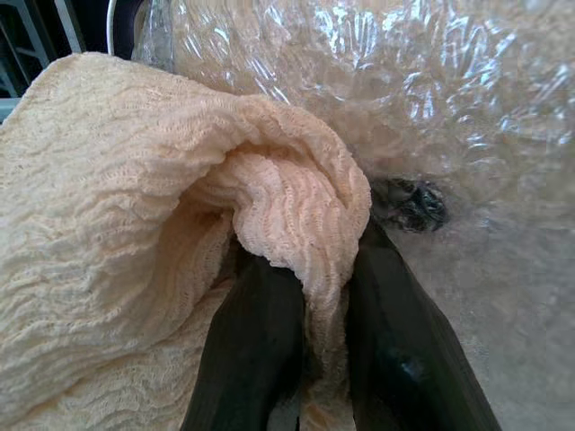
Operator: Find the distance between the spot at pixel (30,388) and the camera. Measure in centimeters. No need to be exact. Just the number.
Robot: 7
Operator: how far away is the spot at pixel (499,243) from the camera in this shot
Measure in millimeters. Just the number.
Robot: 86
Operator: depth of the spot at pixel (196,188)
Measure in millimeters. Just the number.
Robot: 72
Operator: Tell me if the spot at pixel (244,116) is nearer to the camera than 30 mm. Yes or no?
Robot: No.
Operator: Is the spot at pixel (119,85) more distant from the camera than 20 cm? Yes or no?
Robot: No.
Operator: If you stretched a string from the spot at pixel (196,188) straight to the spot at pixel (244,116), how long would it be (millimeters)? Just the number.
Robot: 17
